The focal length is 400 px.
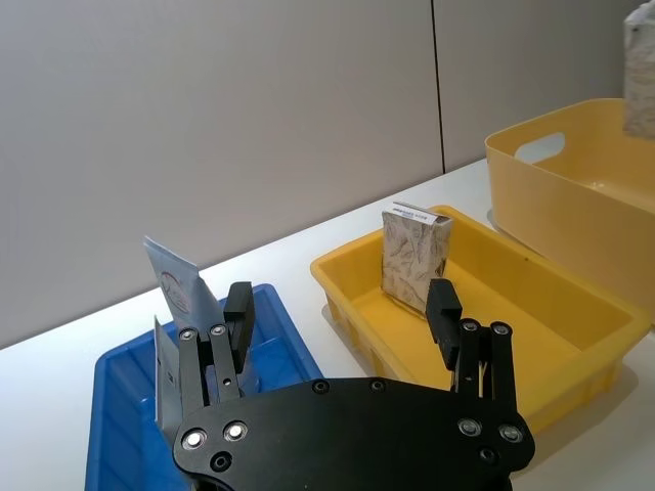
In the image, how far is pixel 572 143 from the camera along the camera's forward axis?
535mm

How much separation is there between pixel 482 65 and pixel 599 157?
0.745 feet

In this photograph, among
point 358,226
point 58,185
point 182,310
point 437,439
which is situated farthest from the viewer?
point 358,226

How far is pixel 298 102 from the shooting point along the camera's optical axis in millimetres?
528

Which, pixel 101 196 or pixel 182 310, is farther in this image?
pixel 101 196

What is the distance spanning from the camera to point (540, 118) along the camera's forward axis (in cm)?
49.6

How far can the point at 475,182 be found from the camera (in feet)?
2.194

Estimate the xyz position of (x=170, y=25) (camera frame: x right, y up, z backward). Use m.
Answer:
(-0.165, 0.234, -0.421)

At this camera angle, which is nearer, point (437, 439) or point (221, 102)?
point (437, 439)

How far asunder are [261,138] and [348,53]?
0.161m

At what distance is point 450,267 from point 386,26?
1.086 feet

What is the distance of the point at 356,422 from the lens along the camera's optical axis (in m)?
0.113

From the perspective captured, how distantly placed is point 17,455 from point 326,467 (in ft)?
1.402

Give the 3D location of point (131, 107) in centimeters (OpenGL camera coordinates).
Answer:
(-21.5, 15.3, -44.0)

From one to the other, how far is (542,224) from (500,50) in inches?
13.97

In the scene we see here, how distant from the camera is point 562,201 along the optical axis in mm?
387

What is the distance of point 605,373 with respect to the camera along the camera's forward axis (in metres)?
0.314

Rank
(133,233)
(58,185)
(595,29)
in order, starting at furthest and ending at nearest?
(595,29) > (133,233) > (58,185)

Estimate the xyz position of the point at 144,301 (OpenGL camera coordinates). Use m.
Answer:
(-0.243, -0.073, -0.535)

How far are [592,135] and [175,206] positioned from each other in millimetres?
549

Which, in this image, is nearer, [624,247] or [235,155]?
[624,247]

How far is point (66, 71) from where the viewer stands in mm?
399

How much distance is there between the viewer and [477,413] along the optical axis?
11.5 cm
